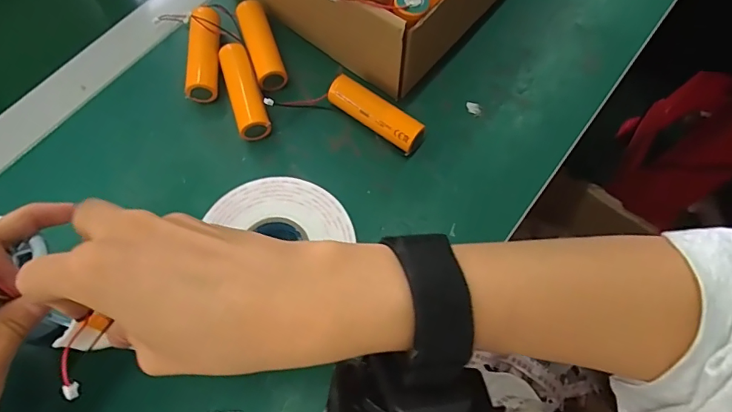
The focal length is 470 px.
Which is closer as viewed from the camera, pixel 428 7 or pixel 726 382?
pixel 726 382

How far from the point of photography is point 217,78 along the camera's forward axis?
339mm

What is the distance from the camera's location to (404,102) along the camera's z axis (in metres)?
0.343

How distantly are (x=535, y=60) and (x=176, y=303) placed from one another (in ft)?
1.046

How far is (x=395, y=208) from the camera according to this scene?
0.315 m

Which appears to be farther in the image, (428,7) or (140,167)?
(140,167)

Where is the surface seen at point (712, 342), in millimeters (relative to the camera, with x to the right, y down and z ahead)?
(135, 53, 183)

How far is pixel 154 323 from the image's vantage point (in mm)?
161

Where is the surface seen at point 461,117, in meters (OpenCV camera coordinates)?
(0.069, -0.064, 0.341)

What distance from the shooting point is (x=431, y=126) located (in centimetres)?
33.7

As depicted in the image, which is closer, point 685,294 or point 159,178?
point 685,294

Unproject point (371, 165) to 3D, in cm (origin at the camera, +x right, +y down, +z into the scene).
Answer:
(0.4, -2.8, 32.6)

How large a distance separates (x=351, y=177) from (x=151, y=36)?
0.205 m

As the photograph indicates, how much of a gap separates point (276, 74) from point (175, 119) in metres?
0.081

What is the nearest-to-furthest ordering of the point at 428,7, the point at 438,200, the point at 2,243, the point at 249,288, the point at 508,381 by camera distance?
1. the point at 249,288
2. the point at 2,243
3. the point at 428,7
4. the point at 438,200
5. the point at 508,381

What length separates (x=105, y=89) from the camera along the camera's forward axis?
0.349 meters

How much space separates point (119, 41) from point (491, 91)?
0.291 meters

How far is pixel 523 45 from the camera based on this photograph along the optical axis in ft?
1.218

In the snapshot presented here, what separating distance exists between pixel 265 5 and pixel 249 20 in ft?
0.057

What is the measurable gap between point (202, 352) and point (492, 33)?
32.5 centimetres

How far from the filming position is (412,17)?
28.3 cm

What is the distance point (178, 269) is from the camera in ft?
0.551

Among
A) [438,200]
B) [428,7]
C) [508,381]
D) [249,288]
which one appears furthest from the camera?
[508,381]
